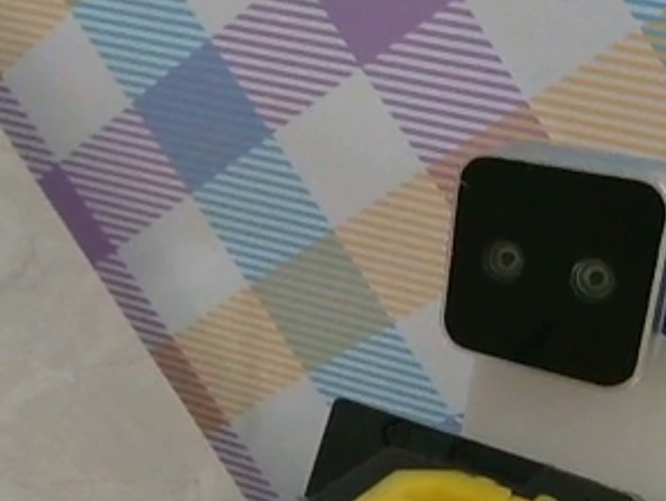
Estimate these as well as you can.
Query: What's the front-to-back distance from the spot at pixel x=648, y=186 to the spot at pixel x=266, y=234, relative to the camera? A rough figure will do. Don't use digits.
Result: twenty-two inches
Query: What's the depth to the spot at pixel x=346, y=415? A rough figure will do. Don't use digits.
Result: eight inches
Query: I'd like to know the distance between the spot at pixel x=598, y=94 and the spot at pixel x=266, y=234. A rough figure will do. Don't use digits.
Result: eleven inches
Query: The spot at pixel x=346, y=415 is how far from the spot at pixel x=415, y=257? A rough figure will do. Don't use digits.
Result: twenty inches
